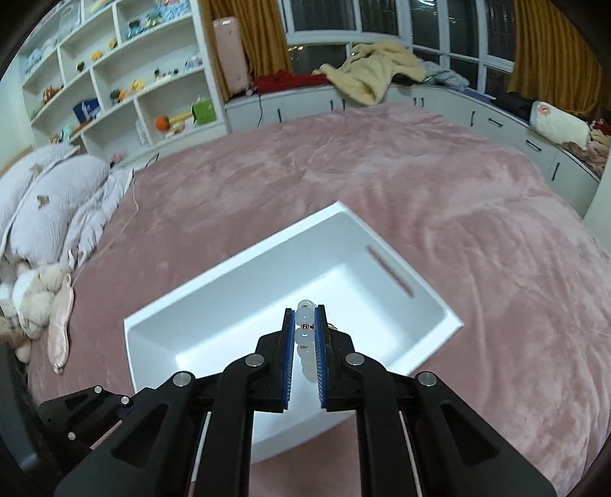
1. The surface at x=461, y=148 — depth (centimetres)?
It's 46.4 cm away.
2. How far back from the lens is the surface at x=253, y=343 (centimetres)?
Roughly 27.8 cm.
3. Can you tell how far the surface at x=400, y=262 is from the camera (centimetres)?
The camera is 20.8 cm from the surface at x=400, y=262.
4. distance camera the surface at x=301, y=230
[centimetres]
24.7 cm or so.
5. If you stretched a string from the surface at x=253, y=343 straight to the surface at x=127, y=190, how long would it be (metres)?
Approximately 0.899 m.
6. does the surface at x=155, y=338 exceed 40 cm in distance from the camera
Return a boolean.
False
